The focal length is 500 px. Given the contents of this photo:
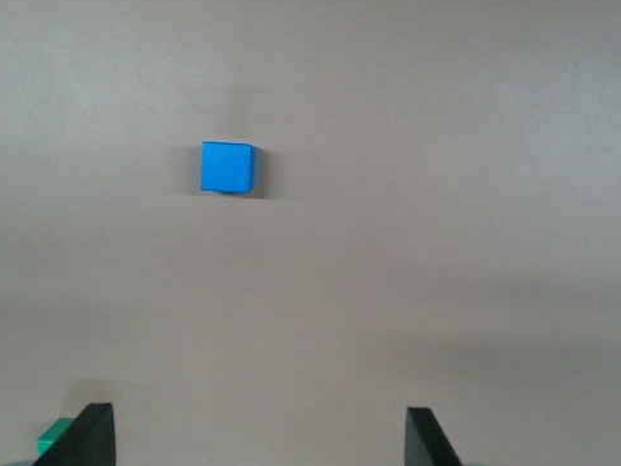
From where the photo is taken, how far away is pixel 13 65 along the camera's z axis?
1.743 ft

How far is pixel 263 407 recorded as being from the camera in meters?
0.579

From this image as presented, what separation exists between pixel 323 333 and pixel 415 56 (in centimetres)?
31.6

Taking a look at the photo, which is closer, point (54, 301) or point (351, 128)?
point (351, 128)

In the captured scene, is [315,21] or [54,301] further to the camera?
[54,301]

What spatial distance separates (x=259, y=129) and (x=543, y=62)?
0.305 meters

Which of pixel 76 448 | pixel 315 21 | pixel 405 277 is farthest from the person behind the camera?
pixel 405 277

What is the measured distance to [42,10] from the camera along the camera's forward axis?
0.523m

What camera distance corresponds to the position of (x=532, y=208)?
54.0 cm

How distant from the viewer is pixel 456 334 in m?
0.561

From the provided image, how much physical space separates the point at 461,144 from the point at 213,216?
280 mm

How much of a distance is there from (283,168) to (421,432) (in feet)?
1.413

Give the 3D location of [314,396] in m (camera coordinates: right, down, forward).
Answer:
(0.004, 0.190, 0.575)

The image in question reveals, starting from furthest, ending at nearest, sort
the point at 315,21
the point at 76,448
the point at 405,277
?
the point at 405,277 → the point at 315,21 → the point at 76,448

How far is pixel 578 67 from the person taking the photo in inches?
20.43

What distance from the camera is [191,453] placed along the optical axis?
0.590 metres

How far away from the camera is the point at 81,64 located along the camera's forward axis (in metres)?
0.529

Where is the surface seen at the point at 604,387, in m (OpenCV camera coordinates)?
(0.335, 0.176, 0.566)

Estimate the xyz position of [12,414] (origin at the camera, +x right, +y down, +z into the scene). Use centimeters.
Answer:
(-36.5, 22.2, 58.9)

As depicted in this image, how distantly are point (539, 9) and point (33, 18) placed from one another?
0.533 meters

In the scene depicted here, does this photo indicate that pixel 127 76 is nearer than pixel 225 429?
Yes

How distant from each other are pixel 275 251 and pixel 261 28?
238mm

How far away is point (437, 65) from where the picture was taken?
522mm
